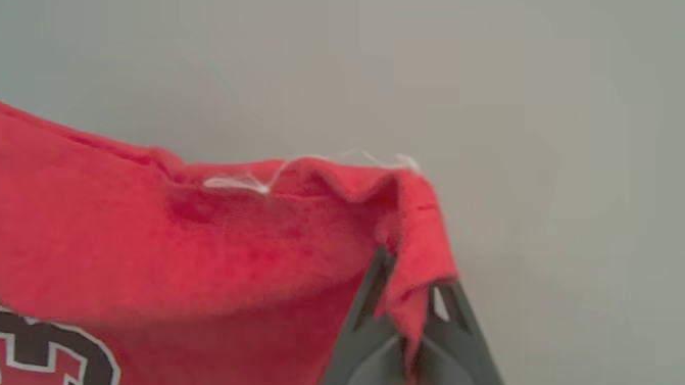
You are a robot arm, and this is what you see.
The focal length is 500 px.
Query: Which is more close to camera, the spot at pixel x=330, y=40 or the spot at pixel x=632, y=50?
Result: spot at pixel x=632, y=50
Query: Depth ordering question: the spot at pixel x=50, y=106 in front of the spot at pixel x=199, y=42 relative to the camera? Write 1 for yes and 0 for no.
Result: 0
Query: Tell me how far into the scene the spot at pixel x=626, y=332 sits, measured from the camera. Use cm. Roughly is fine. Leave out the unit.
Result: 29
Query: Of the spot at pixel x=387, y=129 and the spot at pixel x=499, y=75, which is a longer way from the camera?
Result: spot at pixel x=387, y=129
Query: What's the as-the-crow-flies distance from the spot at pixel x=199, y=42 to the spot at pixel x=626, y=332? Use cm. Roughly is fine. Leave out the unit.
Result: 33
